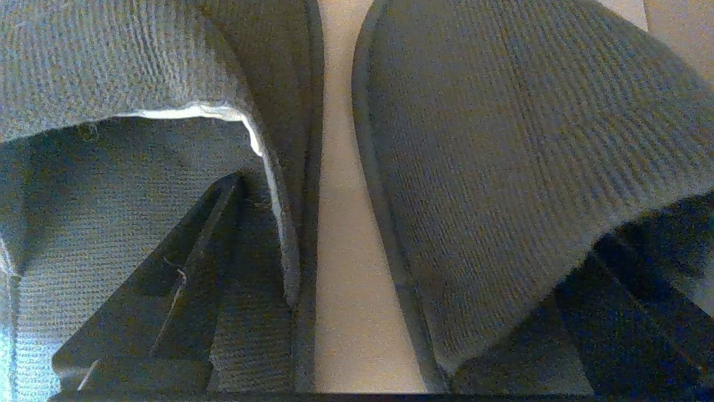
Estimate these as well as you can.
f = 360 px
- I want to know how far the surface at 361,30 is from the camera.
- 15.2 centimeters
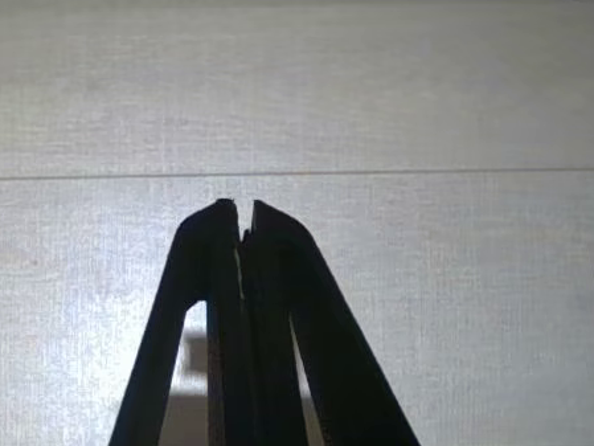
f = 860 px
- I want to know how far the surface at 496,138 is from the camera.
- 65.6 centimeters
